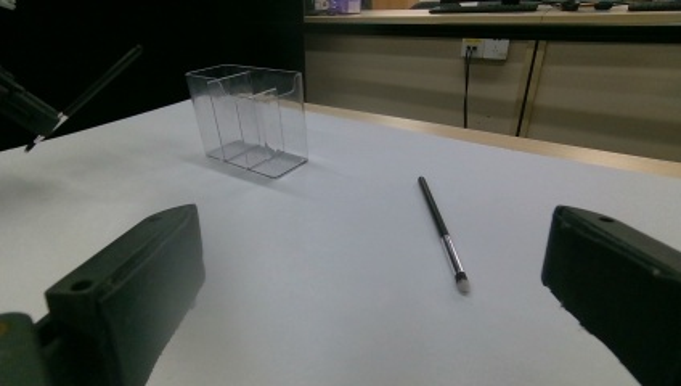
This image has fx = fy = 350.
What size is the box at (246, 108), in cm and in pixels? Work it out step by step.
True span: about 12.7 cm
Edge pixels: (244, 66), (251, 171)
Span in the image = sqrt((251 - 244)^2 + (171 - 66)^2) = 105 px
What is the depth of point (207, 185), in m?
0.370
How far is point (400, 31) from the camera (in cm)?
137.6
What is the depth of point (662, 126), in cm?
116.5
